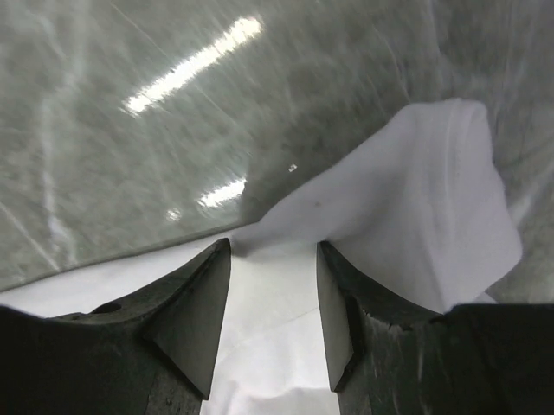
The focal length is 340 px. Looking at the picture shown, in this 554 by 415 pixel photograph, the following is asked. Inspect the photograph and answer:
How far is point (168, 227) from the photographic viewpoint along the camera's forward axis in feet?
0.56

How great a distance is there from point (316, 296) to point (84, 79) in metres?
0.14

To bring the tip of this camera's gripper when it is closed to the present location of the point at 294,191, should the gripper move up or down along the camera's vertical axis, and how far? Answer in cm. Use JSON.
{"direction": "up", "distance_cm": 2.4}

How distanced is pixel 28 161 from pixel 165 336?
14.3 centimetres

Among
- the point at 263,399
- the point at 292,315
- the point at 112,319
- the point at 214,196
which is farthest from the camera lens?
the point at 263,399

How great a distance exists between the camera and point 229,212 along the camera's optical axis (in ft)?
0.51

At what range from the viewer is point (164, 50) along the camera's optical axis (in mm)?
118

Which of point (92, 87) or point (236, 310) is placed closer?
point (92, 87)

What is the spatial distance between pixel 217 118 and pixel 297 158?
0.03 m

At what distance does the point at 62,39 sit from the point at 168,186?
0.220ft

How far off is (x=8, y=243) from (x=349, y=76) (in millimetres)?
223

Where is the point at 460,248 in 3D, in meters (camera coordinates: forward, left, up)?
(0.131, -0.068, -0.017)

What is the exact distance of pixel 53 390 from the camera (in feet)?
0.14

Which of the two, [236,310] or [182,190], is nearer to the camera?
[182,190]

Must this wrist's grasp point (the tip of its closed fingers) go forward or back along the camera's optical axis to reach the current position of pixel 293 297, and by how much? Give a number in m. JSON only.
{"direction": "forward", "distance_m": 0.024}

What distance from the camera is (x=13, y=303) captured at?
0.24 m

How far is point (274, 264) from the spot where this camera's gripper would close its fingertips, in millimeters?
16

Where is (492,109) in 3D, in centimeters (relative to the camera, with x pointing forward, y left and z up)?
(10.8, -6.7, 3.1)

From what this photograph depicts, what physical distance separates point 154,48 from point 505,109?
119mm

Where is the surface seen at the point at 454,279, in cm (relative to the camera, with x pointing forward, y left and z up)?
(13.7, -6.9, -3.0)

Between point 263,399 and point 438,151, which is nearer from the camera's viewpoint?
point 438,151

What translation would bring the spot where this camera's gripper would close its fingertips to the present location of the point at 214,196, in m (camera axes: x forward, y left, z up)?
(0.003, 0.026, 0.023)

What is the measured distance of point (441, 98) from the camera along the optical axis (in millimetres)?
109

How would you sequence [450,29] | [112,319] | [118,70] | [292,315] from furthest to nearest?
1. [292,315]
2. [118,70]
3. [450,29]
4. [112,319]

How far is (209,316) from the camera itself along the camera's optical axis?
0.357ft

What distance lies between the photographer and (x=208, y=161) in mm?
142

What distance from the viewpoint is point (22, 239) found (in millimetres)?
200
